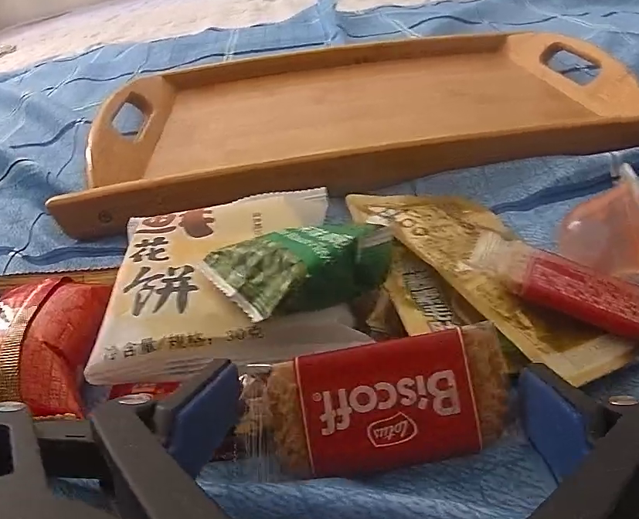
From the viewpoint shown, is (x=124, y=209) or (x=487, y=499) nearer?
(x=487, y=499)

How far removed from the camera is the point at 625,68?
337 mm

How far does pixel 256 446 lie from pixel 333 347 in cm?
4.4

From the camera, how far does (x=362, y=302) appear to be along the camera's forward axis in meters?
0.20

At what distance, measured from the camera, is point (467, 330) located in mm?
155

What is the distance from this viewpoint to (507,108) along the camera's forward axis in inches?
14.46

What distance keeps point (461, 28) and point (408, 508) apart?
566 mm

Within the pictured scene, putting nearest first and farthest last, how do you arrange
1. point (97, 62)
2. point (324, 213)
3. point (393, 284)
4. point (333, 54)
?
point (393, 284), point (324, 213), point (333, 54), point (97, 62)

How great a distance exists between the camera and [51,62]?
769 millimetres

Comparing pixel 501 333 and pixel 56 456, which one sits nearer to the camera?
pixel 56 456

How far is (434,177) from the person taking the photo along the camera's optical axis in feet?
0.95

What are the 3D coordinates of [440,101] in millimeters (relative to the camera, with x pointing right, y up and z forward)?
(83, 110, 387)

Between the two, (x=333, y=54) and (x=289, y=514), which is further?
(x=333, y=54)

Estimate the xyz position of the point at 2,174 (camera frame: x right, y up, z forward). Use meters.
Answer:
(-0.229, 0.057, 0.367)

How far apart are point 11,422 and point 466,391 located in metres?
0.11

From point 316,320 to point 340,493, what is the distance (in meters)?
0.06

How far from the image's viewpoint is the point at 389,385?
15.0 cm

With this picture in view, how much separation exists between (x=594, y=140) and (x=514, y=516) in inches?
9.03

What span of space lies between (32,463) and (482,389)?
0.370 feet

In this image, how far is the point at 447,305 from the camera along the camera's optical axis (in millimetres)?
190

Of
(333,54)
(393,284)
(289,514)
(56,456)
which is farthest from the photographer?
(333,54)

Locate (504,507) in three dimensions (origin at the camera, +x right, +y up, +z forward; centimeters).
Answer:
(4.8, -6.7, 13.8)

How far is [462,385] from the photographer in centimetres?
14.9
